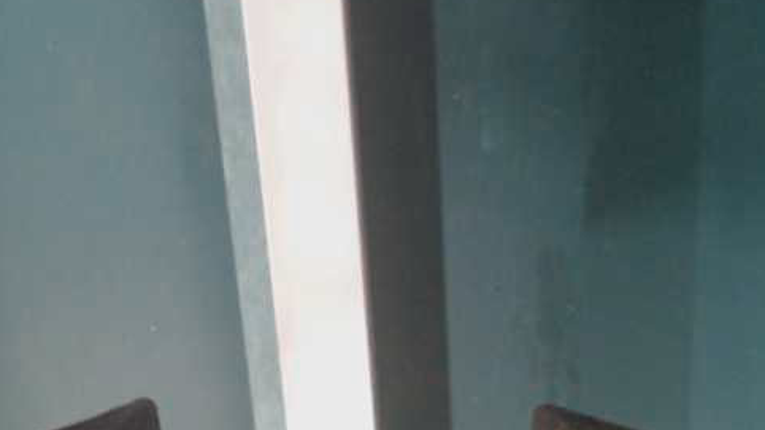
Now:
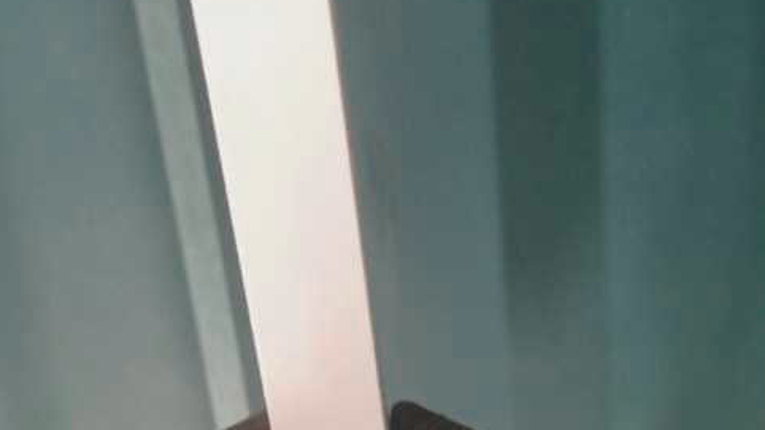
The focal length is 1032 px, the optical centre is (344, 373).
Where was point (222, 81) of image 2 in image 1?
moved
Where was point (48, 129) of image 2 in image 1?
[67, 223]
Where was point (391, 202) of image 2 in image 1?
[570, 352]
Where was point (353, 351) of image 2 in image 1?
moved
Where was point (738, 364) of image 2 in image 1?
out of view
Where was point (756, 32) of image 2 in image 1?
out of view
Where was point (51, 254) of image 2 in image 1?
[61, 403]
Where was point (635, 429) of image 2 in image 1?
out of view
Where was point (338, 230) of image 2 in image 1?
moved
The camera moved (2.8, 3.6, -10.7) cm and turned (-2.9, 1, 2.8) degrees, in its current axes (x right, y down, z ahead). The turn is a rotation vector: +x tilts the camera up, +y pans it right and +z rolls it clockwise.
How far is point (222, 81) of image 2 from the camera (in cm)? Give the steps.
Same point in image 1: it moved, so can't triangulate
Estimated depth ≈ 12.0 cm
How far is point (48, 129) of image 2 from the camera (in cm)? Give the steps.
Same point in image 1: (67, 223)
Lens distortion: small
With the camera's turn undone = (67, 223) rotated by (2.9, -1, -2.8) degrees = (37, 183)
Shift in y = 183 − 129 = 54 px
Pixels from centre = 183 − 373 = -190 px
Depth = (focal length × move down − pixels from centre × move ahead) / shift = (1032 × 3.6 − (-190) × (-10.7)) / 54 = (3715.2 − 2033) / 54 = 1682.2 / 54 = 31.2 cm
